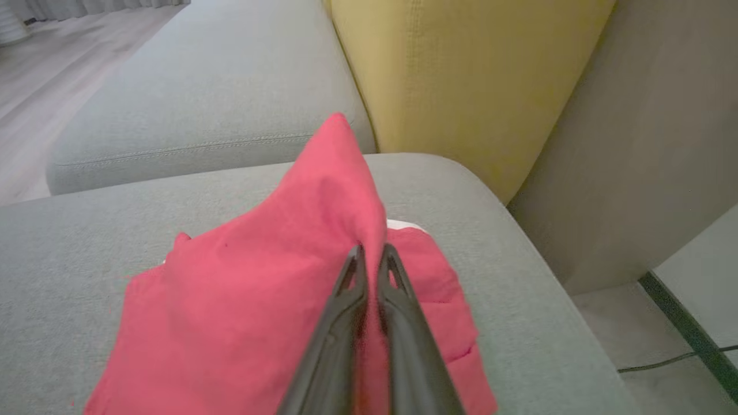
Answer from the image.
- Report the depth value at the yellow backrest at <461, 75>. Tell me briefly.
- The yellow backrest at <461, 75> sits 377 mm from the camera.
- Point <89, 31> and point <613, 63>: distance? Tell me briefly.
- distance from point <89, 31> to point <613, 63> is roughly 3552 mm
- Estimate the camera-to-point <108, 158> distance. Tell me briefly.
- From the viewpoint of this photo, point <108, 158> is 422 mm away.
